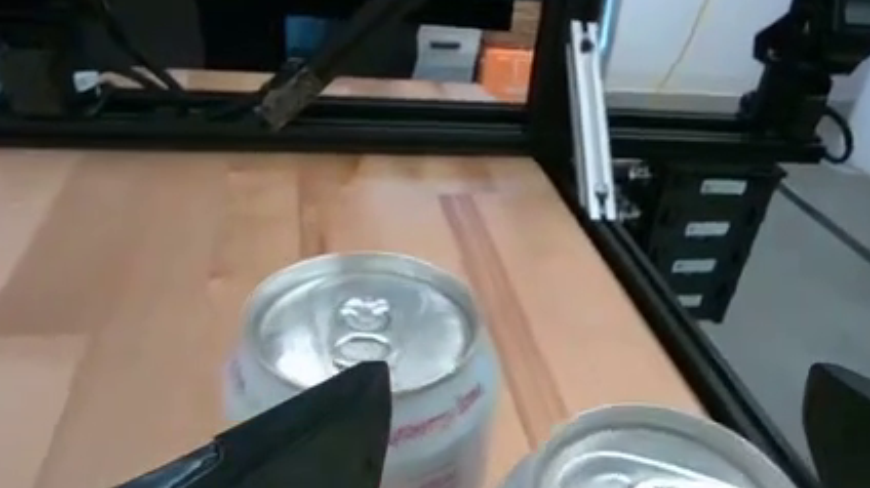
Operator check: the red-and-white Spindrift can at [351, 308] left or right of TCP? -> left
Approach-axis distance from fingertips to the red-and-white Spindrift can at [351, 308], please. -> about 0.047m
